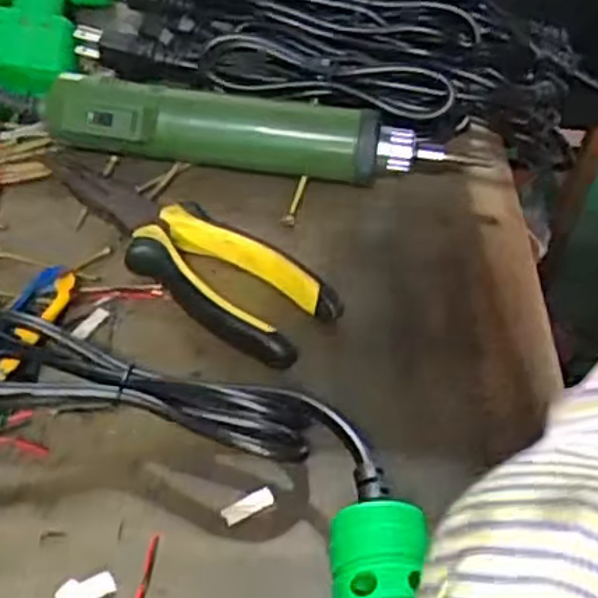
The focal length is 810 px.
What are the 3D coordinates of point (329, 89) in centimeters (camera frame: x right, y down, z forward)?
(1.8, -12.5, 47.4)

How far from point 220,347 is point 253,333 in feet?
0.07

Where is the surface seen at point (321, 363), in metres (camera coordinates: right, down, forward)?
(0.010, 0.029, 0.373)

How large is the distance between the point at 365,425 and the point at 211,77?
0.24 metres

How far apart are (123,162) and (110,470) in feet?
0.65

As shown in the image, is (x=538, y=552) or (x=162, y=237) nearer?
(x=538, y=552)

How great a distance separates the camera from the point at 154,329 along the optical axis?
380 millimetres

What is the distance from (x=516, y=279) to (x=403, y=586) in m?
0.21

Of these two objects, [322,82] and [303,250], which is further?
[322,82]

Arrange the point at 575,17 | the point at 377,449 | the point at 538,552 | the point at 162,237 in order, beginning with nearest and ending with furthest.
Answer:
the point at 538,552 → the point at 377,449 → the point at 162,237 → the point at 575,17

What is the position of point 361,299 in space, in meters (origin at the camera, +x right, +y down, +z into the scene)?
(0.031, 0.000, 0.401)

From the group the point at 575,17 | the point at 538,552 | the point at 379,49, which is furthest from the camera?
the point at 575,17

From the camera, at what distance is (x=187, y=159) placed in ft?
1.48

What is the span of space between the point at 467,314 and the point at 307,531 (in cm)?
14.4

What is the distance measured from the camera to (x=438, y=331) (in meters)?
0.39

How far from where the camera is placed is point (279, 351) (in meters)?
0.36

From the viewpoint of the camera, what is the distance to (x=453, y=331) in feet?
1.29

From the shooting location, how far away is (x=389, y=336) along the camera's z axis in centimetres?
38.9

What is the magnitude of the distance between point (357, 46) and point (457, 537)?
0.36 m

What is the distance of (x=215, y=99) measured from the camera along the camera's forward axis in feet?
1.41

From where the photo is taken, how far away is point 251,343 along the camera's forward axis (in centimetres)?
36.3

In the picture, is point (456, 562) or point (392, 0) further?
point (392, 0)

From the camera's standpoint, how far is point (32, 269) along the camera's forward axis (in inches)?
15.56
